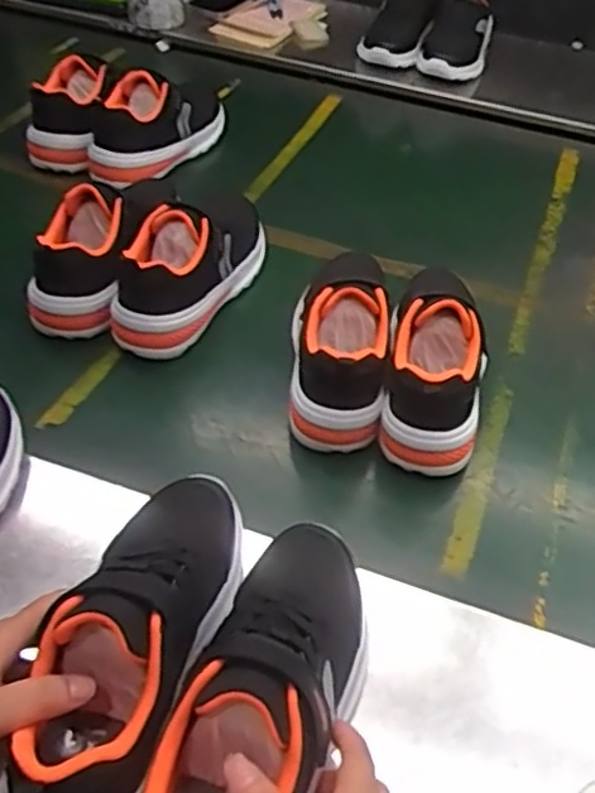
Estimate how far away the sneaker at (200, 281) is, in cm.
73.5
